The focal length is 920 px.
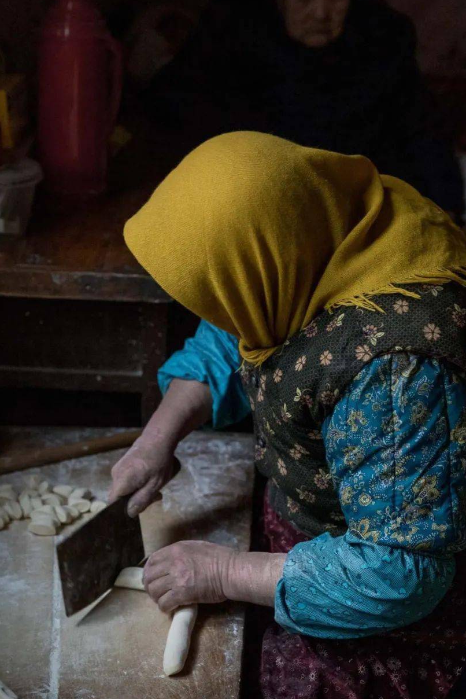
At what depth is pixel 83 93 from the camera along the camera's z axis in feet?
7.58

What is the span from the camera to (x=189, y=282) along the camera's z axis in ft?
4.30

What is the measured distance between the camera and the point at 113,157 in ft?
9.35

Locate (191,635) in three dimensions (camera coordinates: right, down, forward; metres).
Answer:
(-0.06, 0.43, 1.40)

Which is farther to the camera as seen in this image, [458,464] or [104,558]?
[104,558]

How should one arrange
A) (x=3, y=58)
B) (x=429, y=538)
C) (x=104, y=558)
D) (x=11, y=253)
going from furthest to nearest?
1. (x=3, y=58)
2. (x=11, y=253)
3. (x=104, y=558)
4. (x=429, y=538)

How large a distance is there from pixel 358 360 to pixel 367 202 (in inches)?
10.0

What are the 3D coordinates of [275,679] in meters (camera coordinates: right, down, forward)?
(0.07, 0.52, 1.44)

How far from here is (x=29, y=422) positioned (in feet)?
8.41

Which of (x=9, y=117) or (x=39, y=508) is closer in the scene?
(x=39, y=508)

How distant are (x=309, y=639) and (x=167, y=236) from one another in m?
0.68

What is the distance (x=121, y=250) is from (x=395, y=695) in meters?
1.12

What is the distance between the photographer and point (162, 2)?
368 centimetres

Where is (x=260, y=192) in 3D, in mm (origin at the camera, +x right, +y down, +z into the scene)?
(37, -213, 1251)

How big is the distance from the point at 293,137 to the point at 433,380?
196 cm

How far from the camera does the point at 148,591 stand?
57.2 inches

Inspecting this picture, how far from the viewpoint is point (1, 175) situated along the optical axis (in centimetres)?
211

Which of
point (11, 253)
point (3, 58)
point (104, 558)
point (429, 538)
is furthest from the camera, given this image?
point (3, 58)

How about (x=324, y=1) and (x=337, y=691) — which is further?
(x=324, y=1)

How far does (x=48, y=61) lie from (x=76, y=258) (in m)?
0.61

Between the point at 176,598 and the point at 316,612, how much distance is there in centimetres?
22

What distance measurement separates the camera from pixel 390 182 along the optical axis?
1.49 meters

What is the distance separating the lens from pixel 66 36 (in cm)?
228
